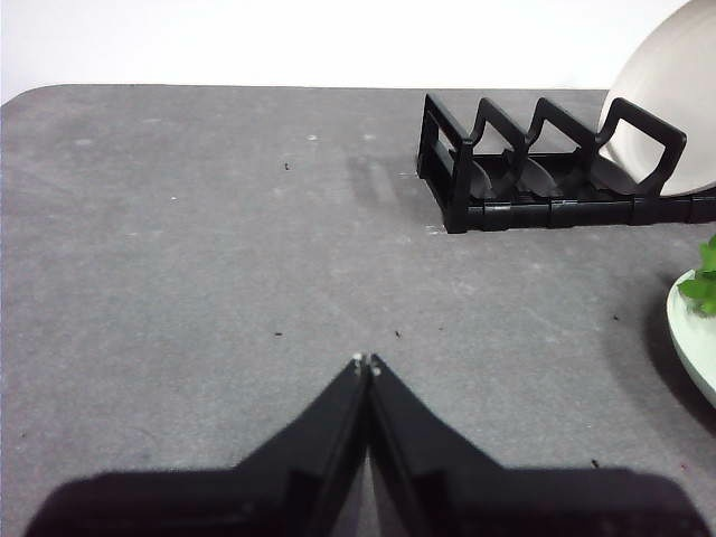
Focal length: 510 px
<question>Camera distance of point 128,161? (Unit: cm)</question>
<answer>48.8 cm.</answer>
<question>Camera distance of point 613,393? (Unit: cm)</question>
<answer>28.0 cm.</answer>
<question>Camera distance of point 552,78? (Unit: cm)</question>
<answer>77.0 cm.</answer>
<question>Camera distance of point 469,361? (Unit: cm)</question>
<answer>29.4 cm.</answer>
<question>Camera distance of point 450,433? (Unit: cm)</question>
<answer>8.9 cm.</answer>
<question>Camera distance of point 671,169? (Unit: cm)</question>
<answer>41.4 cm.</answer>
